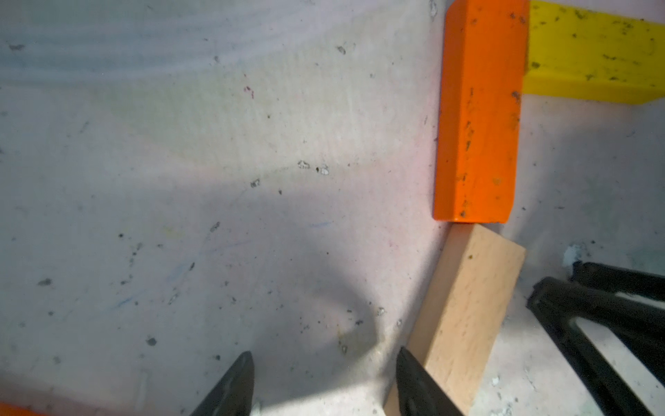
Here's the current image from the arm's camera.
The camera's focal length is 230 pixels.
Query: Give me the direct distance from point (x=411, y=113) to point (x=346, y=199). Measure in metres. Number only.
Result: 0.044
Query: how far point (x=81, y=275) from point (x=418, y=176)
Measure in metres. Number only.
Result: 0.132
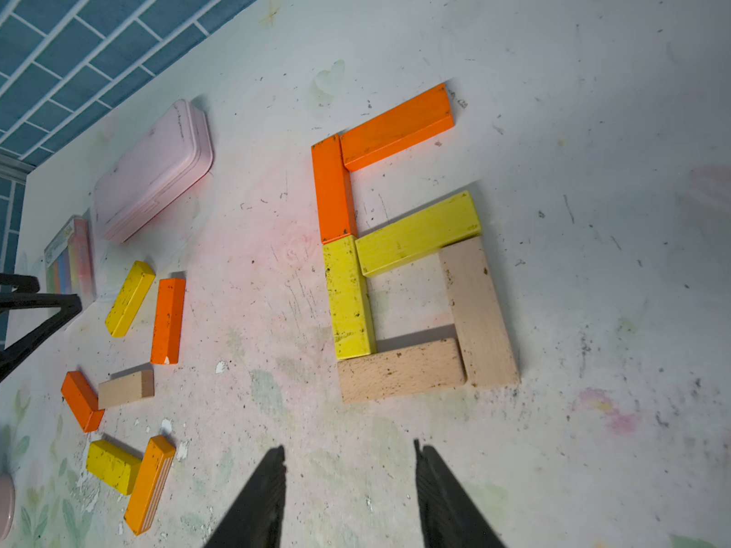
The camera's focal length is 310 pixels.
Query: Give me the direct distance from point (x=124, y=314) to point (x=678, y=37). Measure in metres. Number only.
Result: 0.543
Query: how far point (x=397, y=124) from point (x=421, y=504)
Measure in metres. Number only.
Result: 0.237
